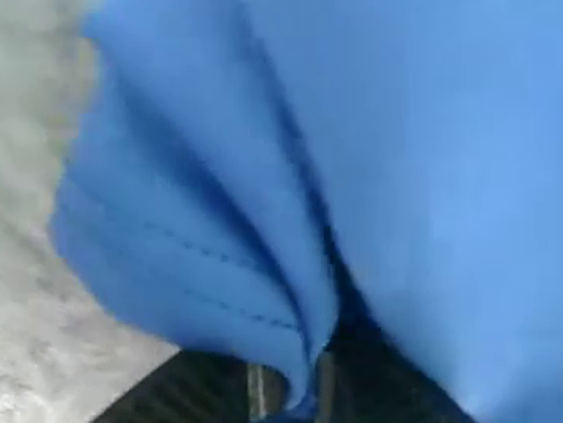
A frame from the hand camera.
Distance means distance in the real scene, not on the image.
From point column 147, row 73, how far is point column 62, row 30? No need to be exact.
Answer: about 14 millimetres
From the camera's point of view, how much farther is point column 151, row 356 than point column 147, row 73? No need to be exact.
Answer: about 59 millimetres
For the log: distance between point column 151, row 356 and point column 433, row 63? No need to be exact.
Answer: about 94 millimetres
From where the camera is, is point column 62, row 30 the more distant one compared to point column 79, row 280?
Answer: nope
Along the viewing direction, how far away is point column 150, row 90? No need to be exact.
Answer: about 93 millimetres
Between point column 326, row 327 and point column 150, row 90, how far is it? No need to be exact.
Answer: about 50 millimetres
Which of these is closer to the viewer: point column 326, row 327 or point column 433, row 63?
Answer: point column 433, row 63
